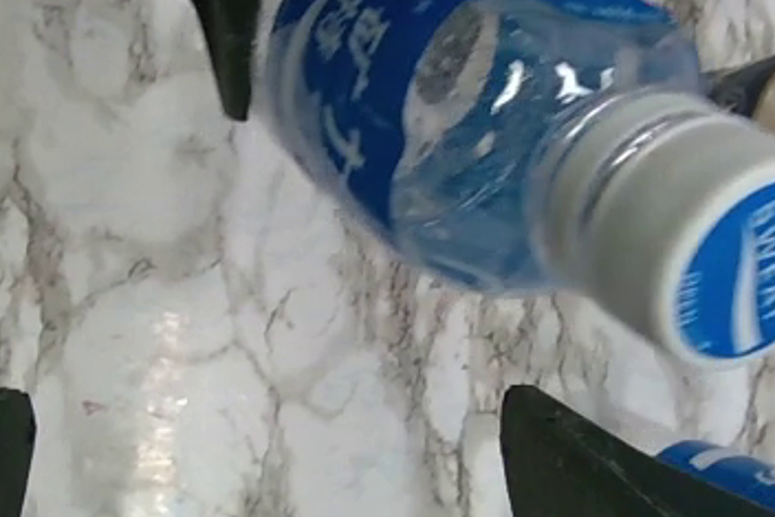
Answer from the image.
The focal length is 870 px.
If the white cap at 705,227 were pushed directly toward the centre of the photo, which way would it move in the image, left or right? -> left
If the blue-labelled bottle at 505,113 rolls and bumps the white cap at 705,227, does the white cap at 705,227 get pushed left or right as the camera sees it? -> right
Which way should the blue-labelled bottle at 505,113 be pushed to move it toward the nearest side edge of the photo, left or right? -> right
